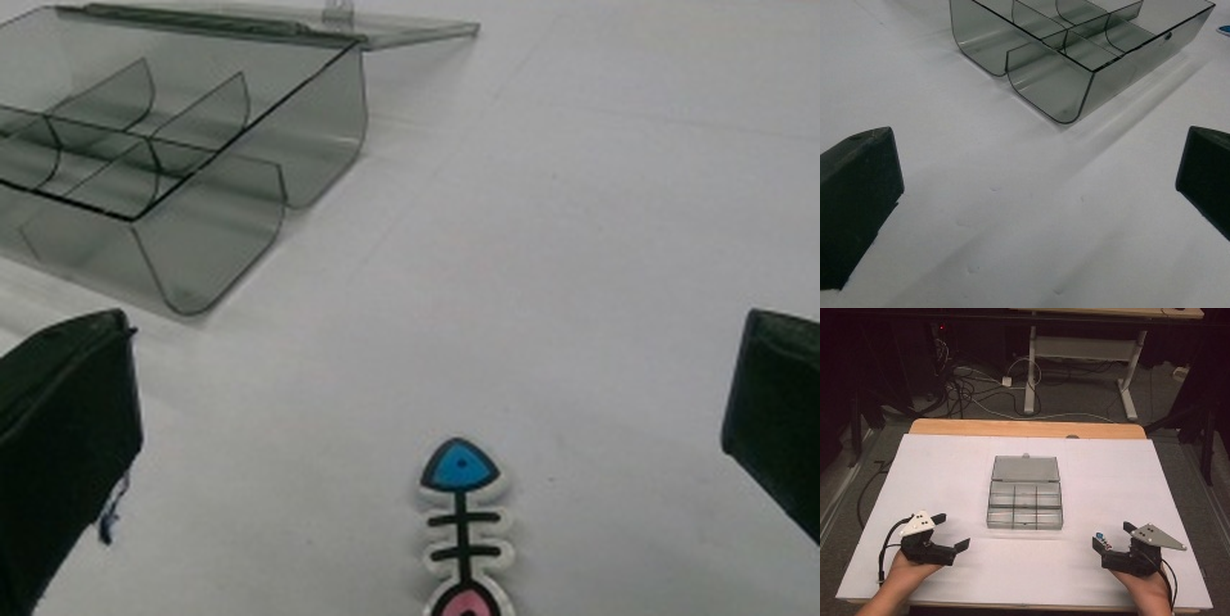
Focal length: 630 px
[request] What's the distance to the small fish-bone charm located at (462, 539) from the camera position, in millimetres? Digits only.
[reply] 129
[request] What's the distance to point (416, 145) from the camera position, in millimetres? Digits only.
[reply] 261
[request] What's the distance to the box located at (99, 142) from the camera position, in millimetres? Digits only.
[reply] 242
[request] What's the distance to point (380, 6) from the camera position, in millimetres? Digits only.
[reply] 385
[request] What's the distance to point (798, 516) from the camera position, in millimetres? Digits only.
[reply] 79
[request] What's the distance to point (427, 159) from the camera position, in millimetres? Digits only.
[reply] 253
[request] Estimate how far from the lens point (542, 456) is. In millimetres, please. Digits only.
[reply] 152
